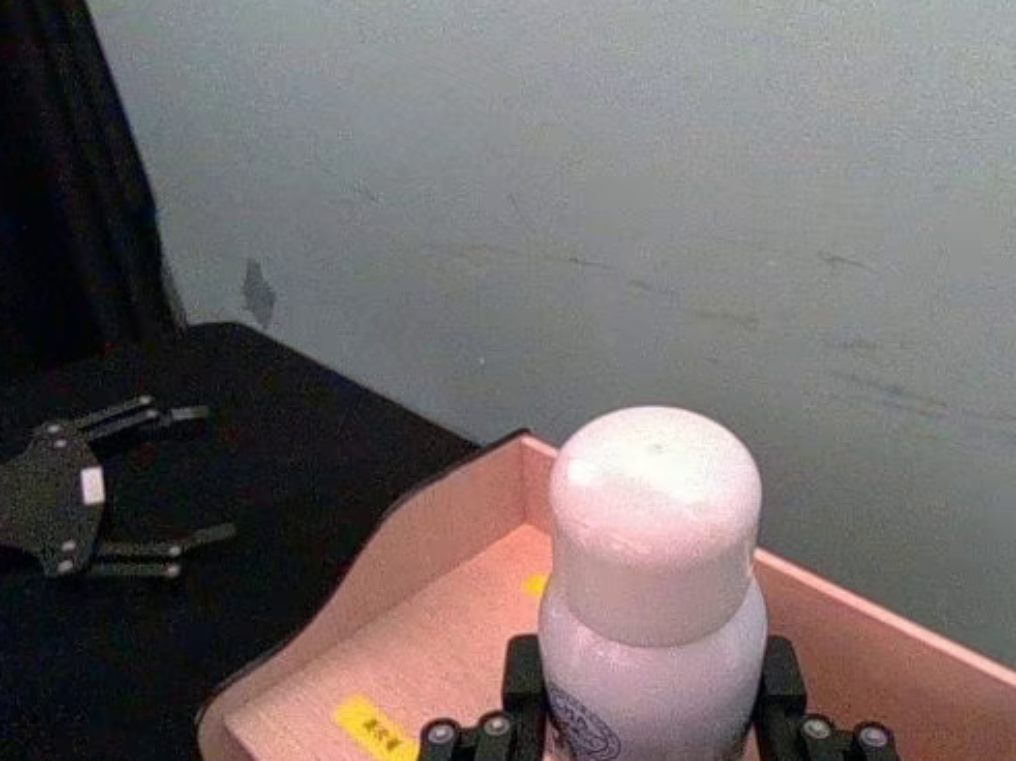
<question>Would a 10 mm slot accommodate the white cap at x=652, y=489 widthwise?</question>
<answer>No.</answer>
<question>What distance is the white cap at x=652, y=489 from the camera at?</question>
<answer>Around 4.8 in.</answer>
